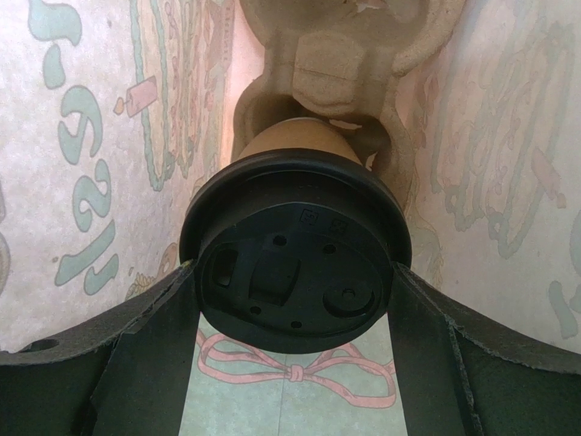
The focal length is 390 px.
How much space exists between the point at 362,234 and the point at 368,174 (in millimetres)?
24

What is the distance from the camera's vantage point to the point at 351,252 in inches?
5.24

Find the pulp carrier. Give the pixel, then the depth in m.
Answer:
(333, 55), 0.202 m

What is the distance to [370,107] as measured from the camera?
214 mm

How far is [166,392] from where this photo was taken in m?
0.100

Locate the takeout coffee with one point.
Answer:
(297,141)

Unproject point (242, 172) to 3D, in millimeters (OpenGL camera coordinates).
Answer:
(-16, 15, -136)

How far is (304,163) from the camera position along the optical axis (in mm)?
133

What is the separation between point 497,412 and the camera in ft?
0.207

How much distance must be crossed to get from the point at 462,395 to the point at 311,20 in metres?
0.182

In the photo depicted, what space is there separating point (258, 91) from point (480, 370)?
0.178m

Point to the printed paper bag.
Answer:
(69, 181)

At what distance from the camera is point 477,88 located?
21.3cm

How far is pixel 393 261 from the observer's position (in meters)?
0.144

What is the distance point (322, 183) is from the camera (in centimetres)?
13.3

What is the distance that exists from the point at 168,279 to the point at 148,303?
0.87 inches

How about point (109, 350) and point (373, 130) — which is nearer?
point (109, 350)

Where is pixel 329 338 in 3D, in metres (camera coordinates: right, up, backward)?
(0.015, -0.046, -0.150)

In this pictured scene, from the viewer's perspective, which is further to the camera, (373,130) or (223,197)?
(373,130)
